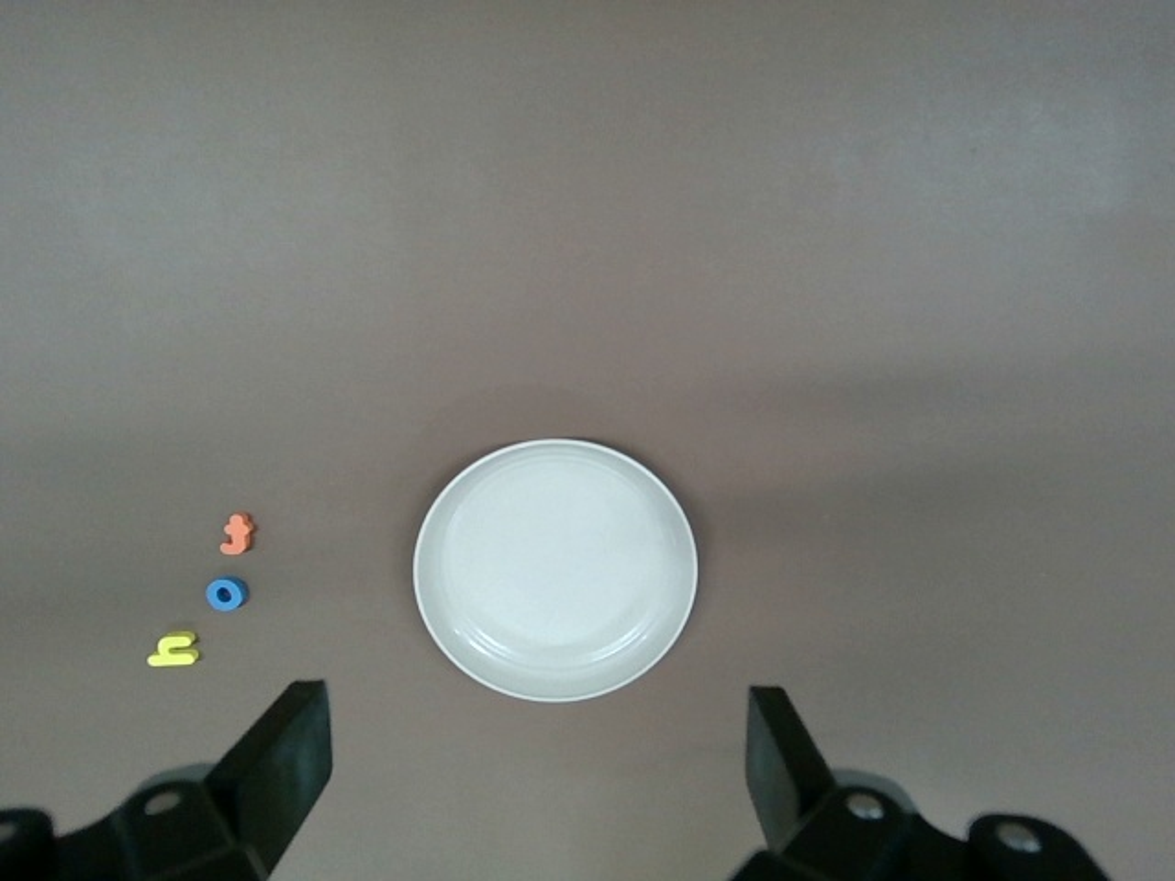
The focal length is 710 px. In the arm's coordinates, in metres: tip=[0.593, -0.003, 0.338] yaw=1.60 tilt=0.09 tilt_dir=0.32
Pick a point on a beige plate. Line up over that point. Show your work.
Beige plate: at (553, 569)
Where the gripper would land: (558, 435)
Gap right in the image ≈ -0.006 m
Gap up in the image ≈ -0.104 m
Image right, in the arm's axes = (cos(yaw), sin(yaw)) = (cos(1.60), sin(1.60)) = (-0.029, 1.000)
Image up, in the arm's axes = (-sin(yaw), cos(yaw)) = (-1.000, -0.029)
Move = gap right * image right + gap up * image up = -0.006 * (-0.029, 1.000) + (-0.104) * (-1.000, -0.029) = (0.104, -0.003) m
Target = tip + move = (0.593, -0.003) + (0.104, -0.003) = (0.697, -0.006) m
Distance to move = sqrt(0.104^2 + (-0.003)^2) = 0.104 m
Lined up before the move (within 0.02 m)? 0.104 >= 0.02, so no
